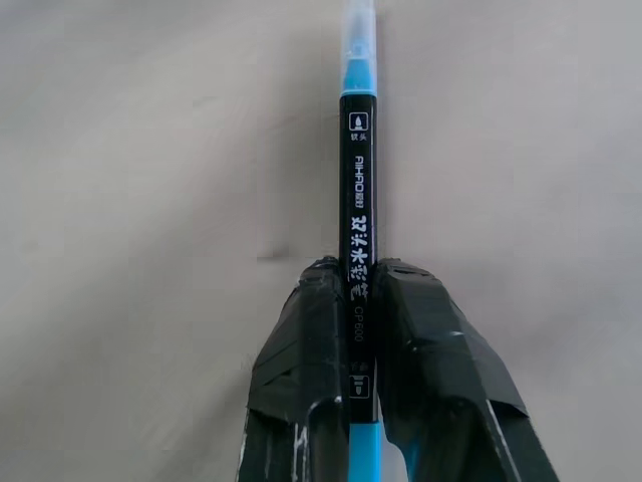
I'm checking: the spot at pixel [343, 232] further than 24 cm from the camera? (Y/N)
N

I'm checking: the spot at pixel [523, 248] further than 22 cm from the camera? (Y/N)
N

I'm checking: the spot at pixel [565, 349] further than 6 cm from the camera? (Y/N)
Y

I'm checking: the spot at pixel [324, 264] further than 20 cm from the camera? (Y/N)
N

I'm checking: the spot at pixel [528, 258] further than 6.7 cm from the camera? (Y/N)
Y

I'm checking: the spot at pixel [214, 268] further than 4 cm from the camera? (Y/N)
Y

